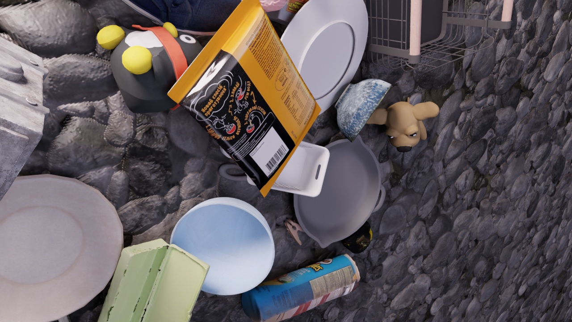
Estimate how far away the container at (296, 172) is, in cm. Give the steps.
Endpoints: (308, 142), (295, 194)
Physical size ≈ 8.2 cm
Size in pixels = sqrt((308 - 295)^2 + (194 - 142)^2) = 54 px
Focal length ≈ 410 px
Distance from the camera = focal length * physical size / size in pixels = 410 * 8.2 / 54 = 62.3 cm
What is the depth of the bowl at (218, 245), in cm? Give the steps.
Endpoints: (169, 243), (274, 243)
Physical size ≈ 15.5 cm
Size in pixels = 274 - 169 = 105 px
Distance from the camera = focal length * physical size / size in pixels = 410 * 15.5 / 105 = 60.5 cm
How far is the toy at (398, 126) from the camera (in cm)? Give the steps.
Endpoints: (370, 115), (437, 115)
Physical size ≈ 12.4 cm
Size in pixels = 437 - 370 = 67 px
Distance from the camera = focal length * physical size / size in pixels = 410 * 12.4 / 67 = 75.9 cm
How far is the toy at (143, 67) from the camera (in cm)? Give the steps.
Endpoints: (98, 43), (200, 44)
Physical size ≈ 11.9 cm
Size in pixels = sqrt((200 - 98)^2 + (44 - 43)^2) = 102 px
Distance from the camera = focal length * physical size / size in pixels = 410 * 11.9 / 102 = 47.8 cm
